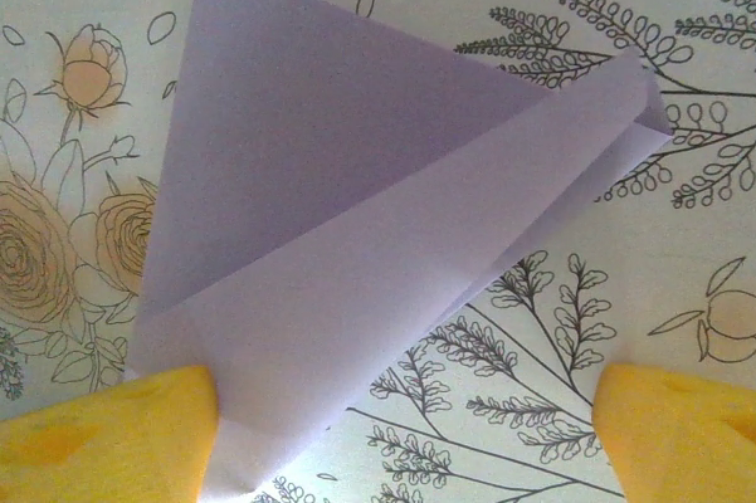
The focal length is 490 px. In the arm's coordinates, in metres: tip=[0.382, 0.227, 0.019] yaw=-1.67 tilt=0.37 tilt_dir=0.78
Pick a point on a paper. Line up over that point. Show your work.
Paper: pixel (356, 179)
Going straight down, the gripper lands at: (422, 367)
Error right in the image ≈ -0.011 m
Error up in the image ≈ 0.039 m
Image right, in the arm's axes = (cos(yaw), sin(yaw)) = (cos(-1.67), sin(-1.67)) = (-0.099, -0.995)
Image up, in the arm's axes = (-sin(yaw), cos(yaw)) = (0.995, -0.099)
Move = error right × image right + error up × image up = -0.011 × (-0.099, -0.995) + 0.039 × (0.995, -0.099) = (0.040, 0.007) m
Target = tip + move = (0.382, 0.227) + (0.040, 0.007) = (0.422, 0.234) m
Distance to move = √(0.040² + 0.007²) = 0.041 m
Lined up already (within 0.02 m)? 0.041 ≥ 0.02, so no
